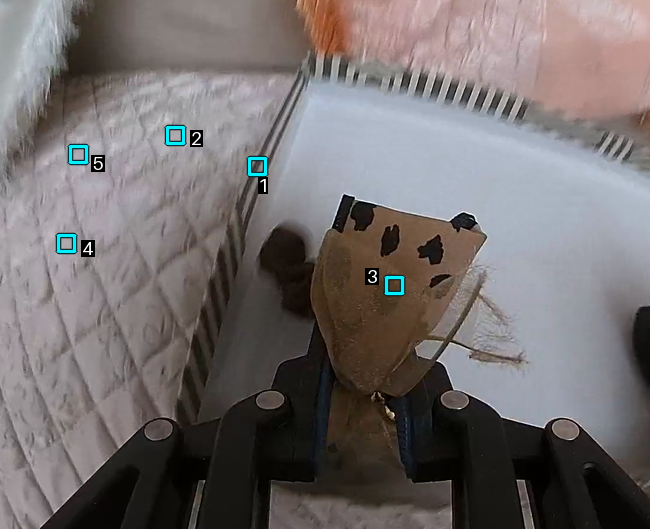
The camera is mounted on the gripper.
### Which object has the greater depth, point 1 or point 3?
It's point 1.

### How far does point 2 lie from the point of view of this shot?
22.7 cm, roughly.

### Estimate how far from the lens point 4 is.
Around 18.1 cm.

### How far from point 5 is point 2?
They're about 7.9 cm apart.

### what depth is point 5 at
Looks like 21.4 cm.

